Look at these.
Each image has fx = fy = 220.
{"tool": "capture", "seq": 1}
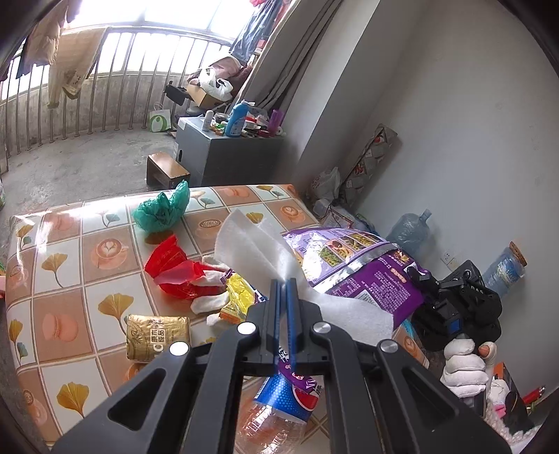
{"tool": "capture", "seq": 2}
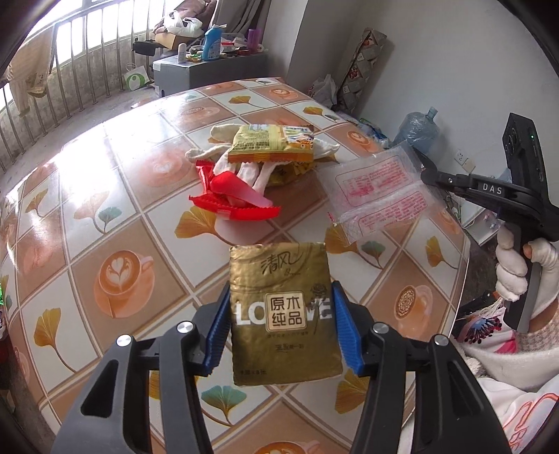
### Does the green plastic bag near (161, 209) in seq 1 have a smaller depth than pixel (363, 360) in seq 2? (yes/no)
no

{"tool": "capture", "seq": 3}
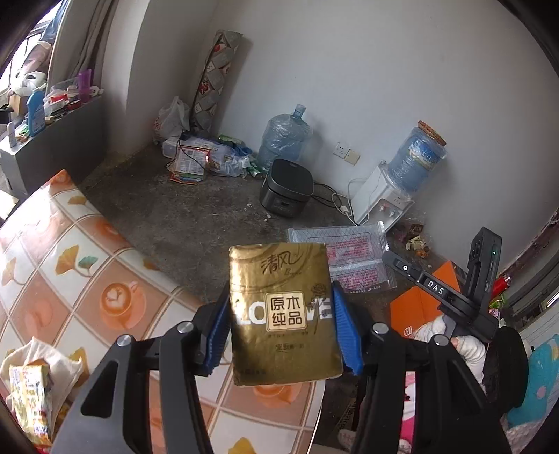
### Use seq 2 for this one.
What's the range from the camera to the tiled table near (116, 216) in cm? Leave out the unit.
17.4

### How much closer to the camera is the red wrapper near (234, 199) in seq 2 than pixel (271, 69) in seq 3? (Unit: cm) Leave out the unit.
85.7

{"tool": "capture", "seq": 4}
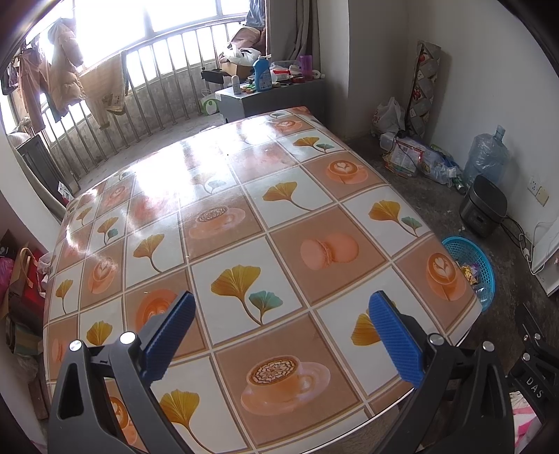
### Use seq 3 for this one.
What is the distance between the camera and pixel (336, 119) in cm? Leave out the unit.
118.5

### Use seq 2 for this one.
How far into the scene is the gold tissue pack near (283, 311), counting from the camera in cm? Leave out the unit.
9.4

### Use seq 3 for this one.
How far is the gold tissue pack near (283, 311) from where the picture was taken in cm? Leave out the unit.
9.6

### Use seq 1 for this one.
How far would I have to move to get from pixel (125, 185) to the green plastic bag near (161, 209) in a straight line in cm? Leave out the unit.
105.0

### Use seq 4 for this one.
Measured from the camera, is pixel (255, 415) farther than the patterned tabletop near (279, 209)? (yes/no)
no

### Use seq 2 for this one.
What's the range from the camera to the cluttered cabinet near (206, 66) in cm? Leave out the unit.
71.2

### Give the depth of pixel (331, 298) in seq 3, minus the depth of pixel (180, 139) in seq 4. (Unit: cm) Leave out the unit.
-148.1

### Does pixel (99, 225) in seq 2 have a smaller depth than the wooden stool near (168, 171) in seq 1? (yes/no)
yes

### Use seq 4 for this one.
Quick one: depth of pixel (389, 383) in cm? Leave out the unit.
13.0

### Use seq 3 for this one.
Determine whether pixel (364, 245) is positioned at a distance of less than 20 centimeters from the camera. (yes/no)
no

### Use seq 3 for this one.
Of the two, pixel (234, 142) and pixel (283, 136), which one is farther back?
pixel (234, 142)

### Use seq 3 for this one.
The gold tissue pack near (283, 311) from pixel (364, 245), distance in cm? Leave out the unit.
19.3

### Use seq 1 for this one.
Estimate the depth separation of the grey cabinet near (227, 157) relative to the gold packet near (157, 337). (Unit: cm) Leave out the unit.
84.5

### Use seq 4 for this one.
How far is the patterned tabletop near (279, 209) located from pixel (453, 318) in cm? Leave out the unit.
23.7

